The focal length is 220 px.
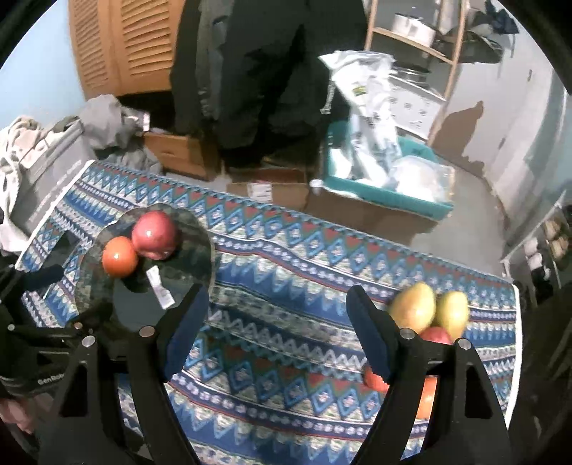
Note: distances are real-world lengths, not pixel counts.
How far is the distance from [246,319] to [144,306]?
15.6 centimetres

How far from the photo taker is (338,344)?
0.25 metres

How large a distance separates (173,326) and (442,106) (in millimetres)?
792

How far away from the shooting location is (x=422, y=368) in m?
0.05

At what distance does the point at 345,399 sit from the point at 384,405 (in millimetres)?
241

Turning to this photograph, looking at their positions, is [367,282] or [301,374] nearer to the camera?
[301,374]

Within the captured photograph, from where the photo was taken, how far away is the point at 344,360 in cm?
24.1

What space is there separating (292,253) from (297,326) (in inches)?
3.92

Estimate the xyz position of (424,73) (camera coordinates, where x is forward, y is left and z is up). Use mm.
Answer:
(489, -515, 549)

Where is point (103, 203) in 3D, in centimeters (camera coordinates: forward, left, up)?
(37.0, 37.9, 6.1)

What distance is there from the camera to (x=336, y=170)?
1.707 feet

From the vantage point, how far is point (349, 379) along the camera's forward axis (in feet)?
0.74

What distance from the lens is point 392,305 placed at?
10.08 inches

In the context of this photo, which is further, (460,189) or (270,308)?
(460,189)

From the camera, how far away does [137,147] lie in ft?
2.50

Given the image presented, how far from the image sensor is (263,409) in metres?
0.19

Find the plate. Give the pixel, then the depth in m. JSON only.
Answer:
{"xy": [199, 231], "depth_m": 0.293}
